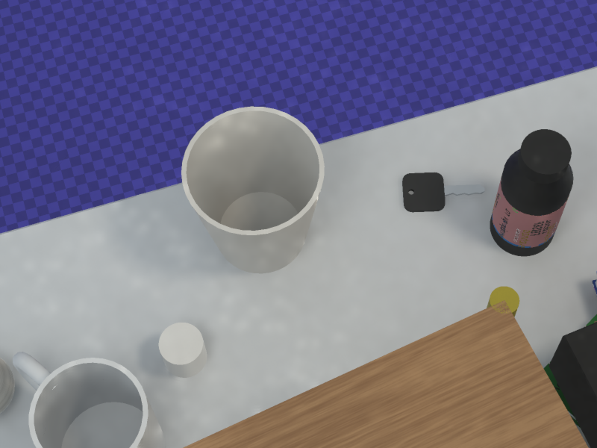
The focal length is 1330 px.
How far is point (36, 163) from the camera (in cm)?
162.0
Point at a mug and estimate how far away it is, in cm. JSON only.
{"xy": [88, 405], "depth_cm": 83.6}
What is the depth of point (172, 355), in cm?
82.9
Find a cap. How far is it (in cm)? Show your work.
Location: (183, 349)
Edge pixels: (174, 324), (191, 376)
Size in pixels = √((191 - 174)² + (376 - 324)²) = 55 px
Actual size ≈ 3.6 cm
Distance = focal length × actual size / size in pixels = 1330 × 3.6 / 55 = 87.1 cm
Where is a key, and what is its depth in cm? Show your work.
Location: (431, 191)
Edge pixels: (403, 192), (483, 192)
Size in pixels = 483 - 403 = 80 px
Actual size ≈ 5.4 cm
Distance = focal length × actual size / size in pixels = 1330 × 5.4 / 80 = 89.8 cm
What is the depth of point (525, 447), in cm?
60.6
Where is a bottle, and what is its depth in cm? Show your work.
Location: (532, 193)
Edge pixels: (500, 181), (566, 203)
Size in pixels = √((566 - 500)² + (203 - 181)²) = 70 px
Actual size ≈ 4.2 cm
Distance = focal length × actual size / size in pixels = 1330 × 4.2 / 70 = 79.8 cm
